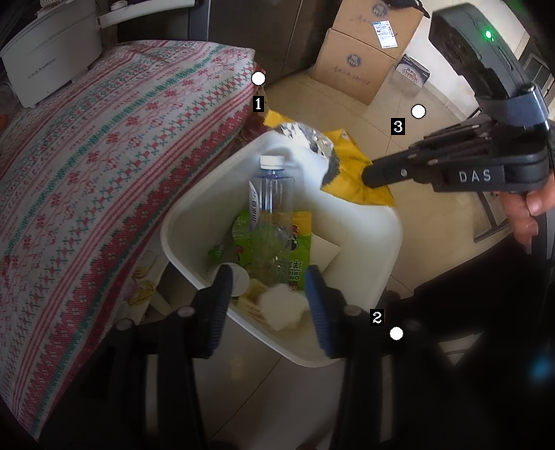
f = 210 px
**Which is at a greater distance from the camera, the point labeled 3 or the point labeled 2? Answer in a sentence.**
Between the point labeled 3 and the point labeled 2, the one lying at greater depth is the point labeled 3.

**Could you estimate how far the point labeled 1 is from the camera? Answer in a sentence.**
The camera is separated from the point labeled 1 by 9.8 in.

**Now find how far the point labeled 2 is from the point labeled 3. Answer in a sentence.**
A string stretched from the point labeled 3 to the point labeled 2 would measure 62.7 in.

